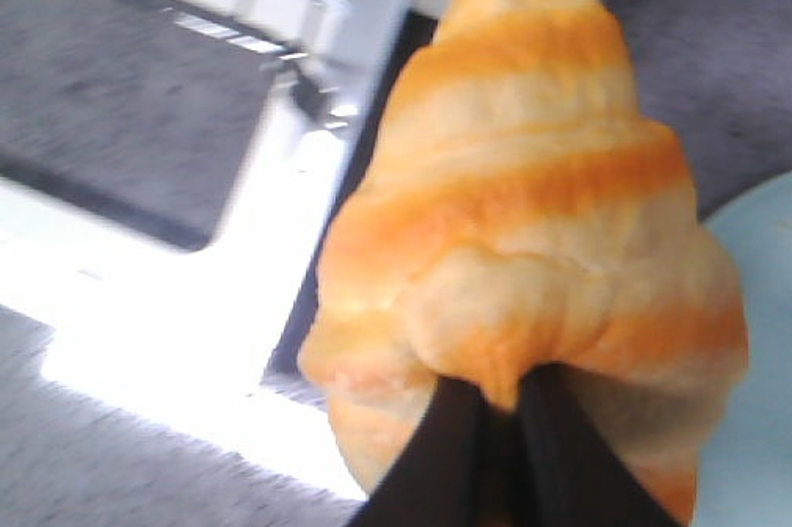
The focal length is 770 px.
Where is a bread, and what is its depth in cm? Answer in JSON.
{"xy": [518, 231], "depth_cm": 12.3}
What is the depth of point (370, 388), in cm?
12.5
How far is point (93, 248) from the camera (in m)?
0.29
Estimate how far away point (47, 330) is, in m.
0.31
